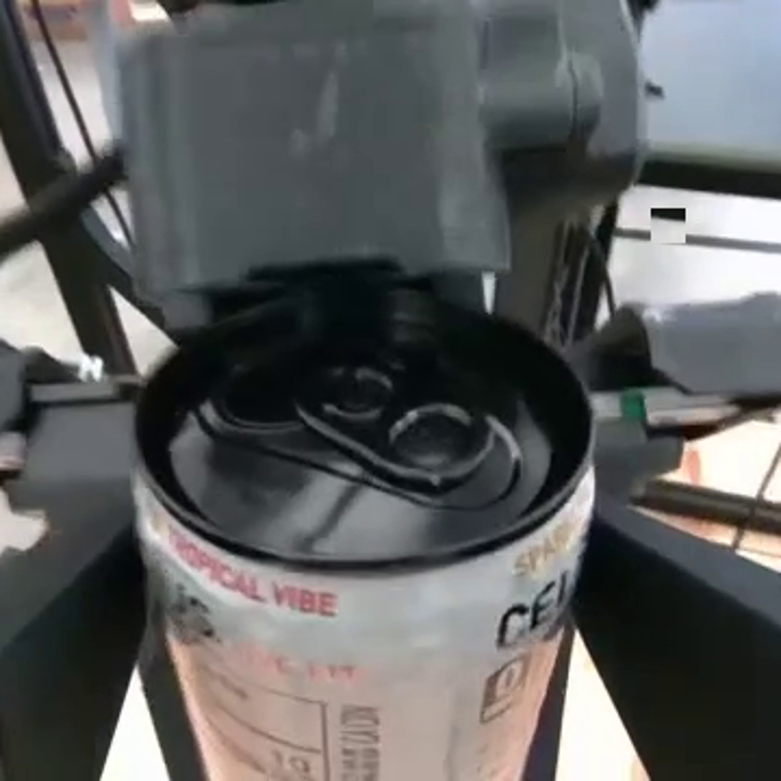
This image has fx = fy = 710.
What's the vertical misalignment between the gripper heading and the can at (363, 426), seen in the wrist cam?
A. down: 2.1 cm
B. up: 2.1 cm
B.
